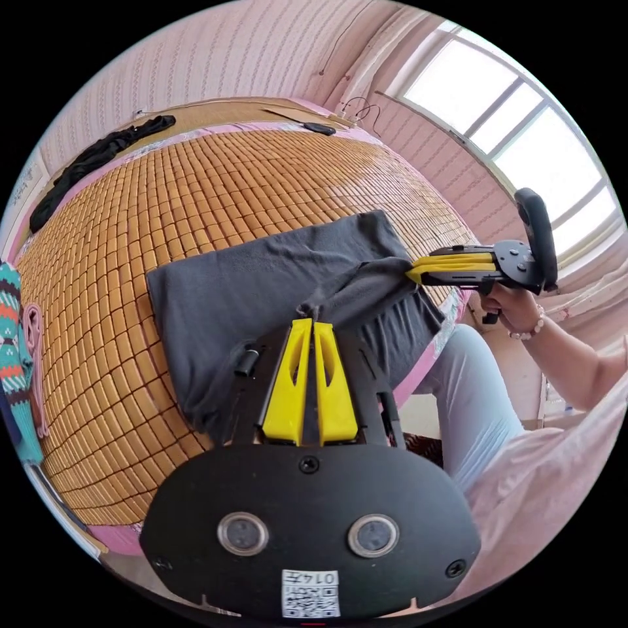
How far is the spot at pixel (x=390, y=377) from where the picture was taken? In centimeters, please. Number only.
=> 31.1
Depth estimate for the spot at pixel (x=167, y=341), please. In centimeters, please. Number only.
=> 20.0
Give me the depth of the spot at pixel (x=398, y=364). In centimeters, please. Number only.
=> 32.7
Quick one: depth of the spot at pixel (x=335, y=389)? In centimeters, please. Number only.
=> 7.8
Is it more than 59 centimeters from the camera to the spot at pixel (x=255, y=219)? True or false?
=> false
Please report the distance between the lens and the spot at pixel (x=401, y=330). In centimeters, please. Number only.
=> 35.2
